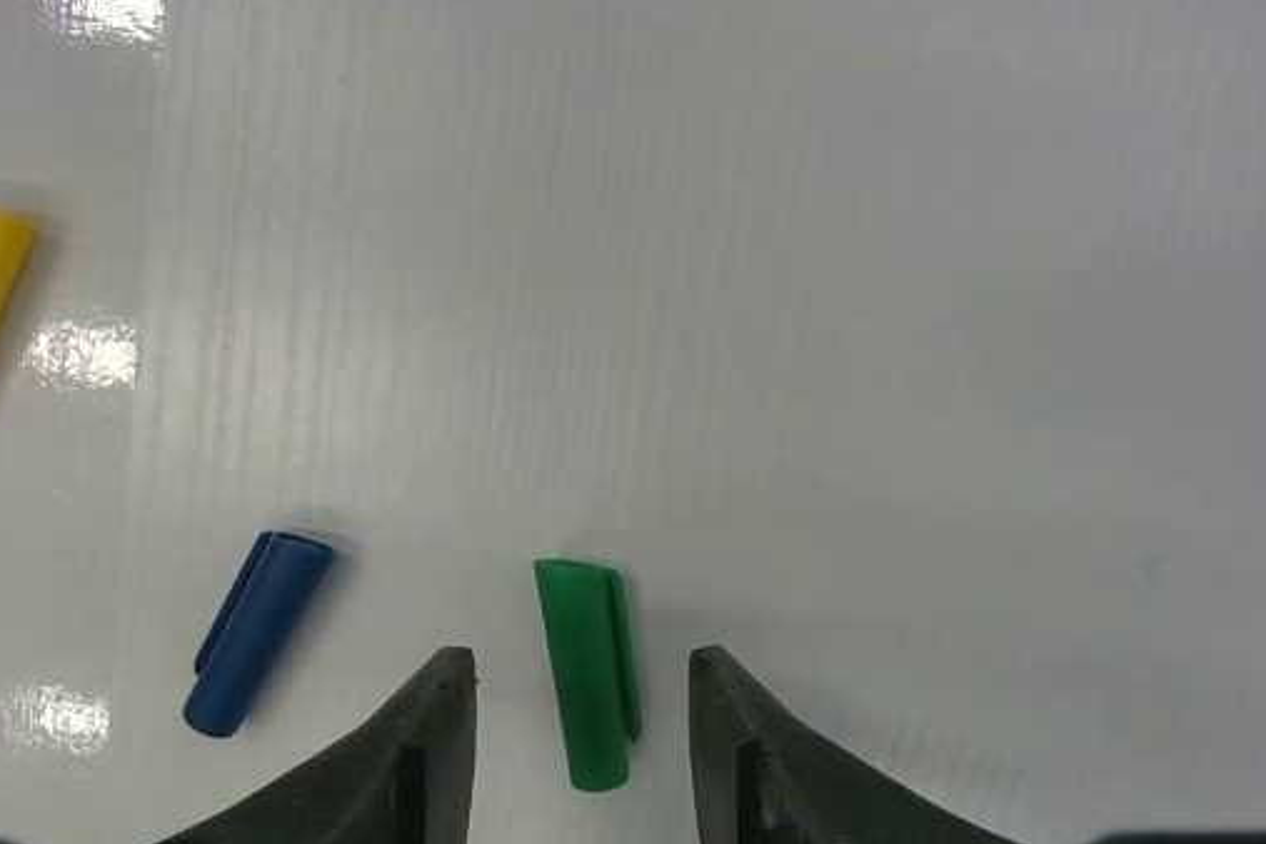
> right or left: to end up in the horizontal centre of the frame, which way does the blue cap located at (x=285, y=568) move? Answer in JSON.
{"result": "right"}
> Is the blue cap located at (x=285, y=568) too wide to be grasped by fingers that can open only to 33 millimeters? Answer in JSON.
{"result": false}
